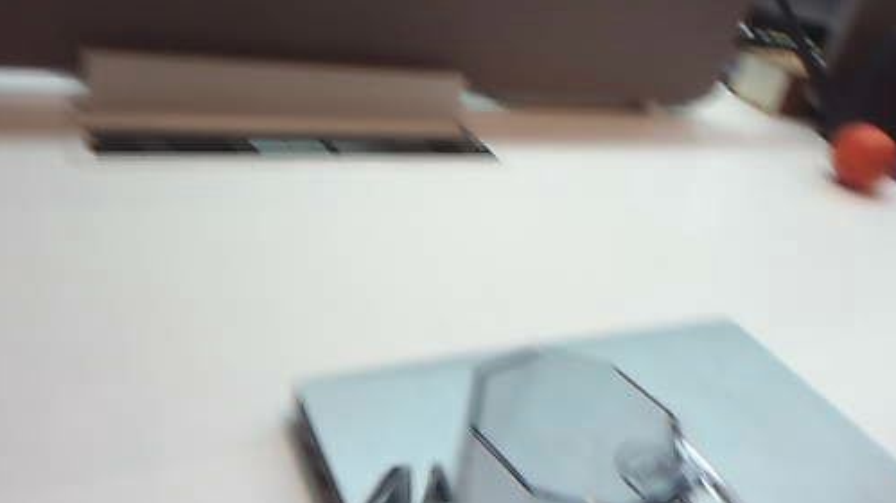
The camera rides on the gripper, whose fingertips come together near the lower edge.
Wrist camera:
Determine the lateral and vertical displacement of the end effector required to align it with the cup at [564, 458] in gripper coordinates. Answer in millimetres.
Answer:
31 mm to the right and 144 mm down
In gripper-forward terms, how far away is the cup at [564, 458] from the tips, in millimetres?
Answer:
134 mm
